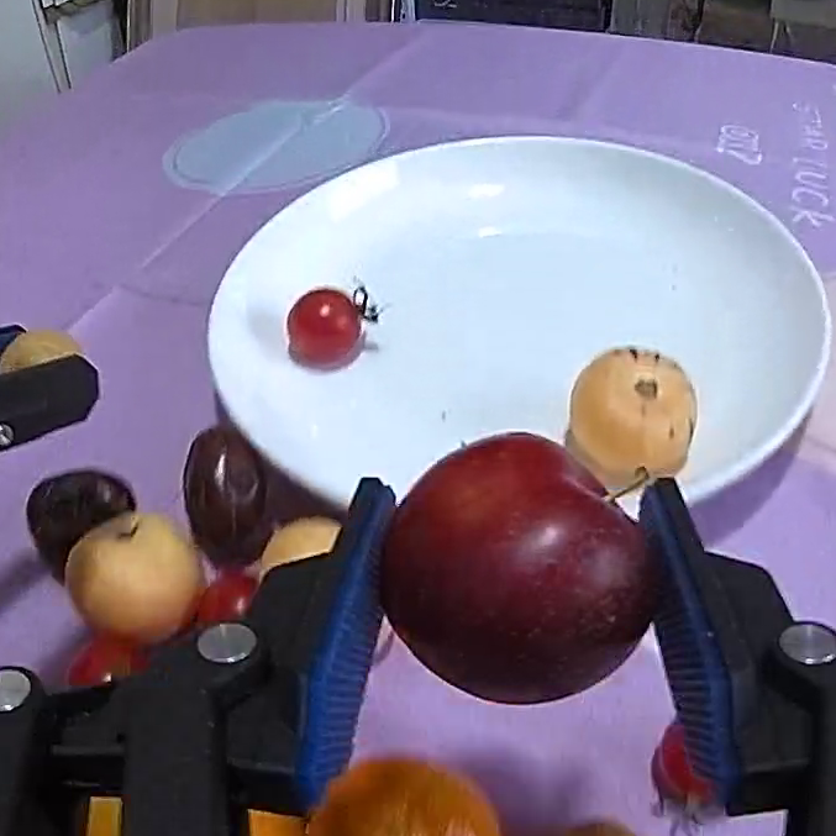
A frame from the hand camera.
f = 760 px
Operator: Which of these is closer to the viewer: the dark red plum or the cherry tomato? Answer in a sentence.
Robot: That's the dark red plum.
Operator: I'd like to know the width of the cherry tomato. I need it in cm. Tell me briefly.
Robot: Somewhere near 3.3cm.
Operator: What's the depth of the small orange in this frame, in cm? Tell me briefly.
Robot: 24.9cm or so.
